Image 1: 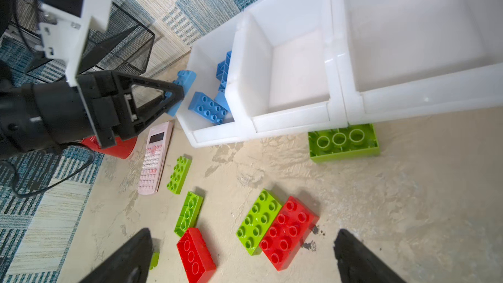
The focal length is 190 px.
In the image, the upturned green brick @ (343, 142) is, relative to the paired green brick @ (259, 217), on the right.
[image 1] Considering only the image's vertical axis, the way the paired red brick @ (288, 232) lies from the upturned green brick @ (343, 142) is down.
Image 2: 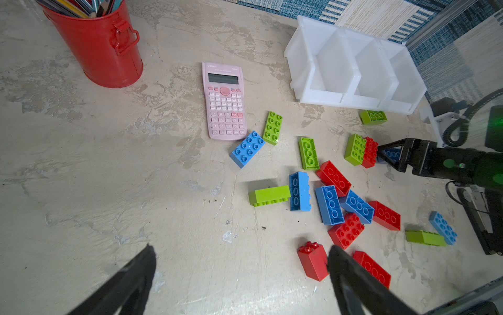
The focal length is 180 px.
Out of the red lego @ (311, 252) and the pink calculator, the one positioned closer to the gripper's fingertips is the red lego.
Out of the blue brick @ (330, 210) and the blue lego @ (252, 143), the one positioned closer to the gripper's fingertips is the blue lego.
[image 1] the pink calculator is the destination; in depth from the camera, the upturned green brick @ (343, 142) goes farther
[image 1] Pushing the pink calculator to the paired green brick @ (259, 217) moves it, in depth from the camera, closer
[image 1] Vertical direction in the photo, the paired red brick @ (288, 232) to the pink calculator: up.
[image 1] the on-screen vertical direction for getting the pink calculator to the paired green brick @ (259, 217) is down
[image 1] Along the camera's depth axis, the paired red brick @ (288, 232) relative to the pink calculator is closer.
